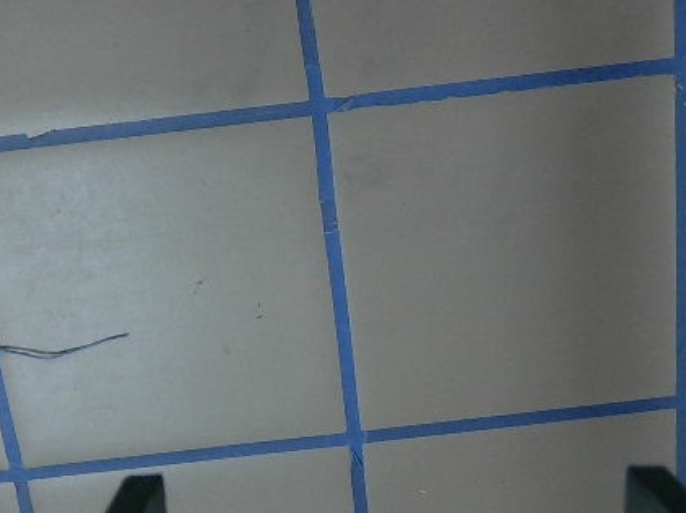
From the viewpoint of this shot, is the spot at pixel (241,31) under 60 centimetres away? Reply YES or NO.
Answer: YES
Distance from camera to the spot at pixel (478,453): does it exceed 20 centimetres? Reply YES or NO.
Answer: YES
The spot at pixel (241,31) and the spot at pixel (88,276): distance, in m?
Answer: 0.196 metres
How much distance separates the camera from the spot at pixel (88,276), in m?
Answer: 0.516 metres
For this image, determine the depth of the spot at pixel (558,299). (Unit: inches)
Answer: 20.9 inches
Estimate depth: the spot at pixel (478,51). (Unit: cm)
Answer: 48.1 centimetres
